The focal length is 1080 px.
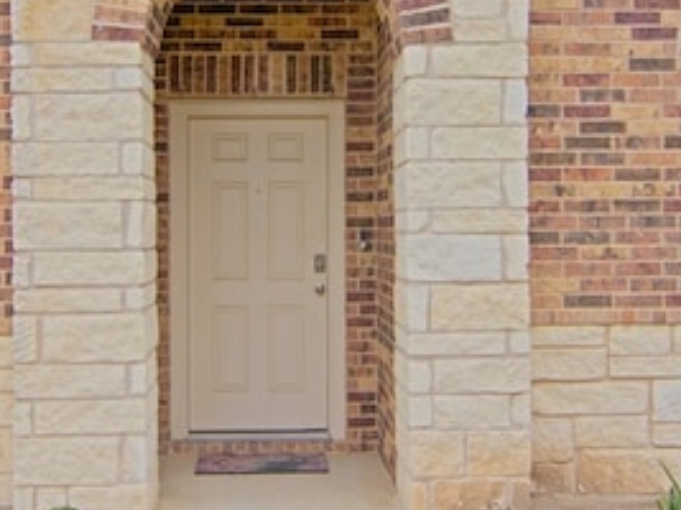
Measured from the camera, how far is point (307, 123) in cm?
716

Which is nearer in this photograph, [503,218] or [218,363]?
[503,218]

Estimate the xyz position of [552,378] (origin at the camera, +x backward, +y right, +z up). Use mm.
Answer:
(-6268, 1196, -699)

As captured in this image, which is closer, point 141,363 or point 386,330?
point 141,363

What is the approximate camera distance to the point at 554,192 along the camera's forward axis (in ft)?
20.4

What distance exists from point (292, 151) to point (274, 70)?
1.89 feet

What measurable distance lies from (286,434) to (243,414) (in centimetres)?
32

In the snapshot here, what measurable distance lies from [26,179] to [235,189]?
1.95m

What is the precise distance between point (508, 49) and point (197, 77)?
2165 millimetres

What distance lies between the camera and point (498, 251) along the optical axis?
5689 millimetres

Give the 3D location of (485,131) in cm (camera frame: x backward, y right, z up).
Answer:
(-567, 75, 65)

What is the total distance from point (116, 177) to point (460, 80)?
185 centimetres

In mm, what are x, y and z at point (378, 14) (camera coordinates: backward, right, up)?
(-6446, 226, 1446)

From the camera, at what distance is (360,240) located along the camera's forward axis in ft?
23.5

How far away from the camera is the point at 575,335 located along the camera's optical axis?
6.28 meters

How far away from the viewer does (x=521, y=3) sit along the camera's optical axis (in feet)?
18.6

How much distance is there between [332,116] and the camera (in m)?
7.11

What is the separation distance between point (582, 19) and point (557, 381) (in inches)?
81.7

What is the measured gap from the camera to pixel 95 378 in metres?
5.50

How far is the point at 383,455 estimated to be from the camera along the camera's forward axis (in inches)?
272
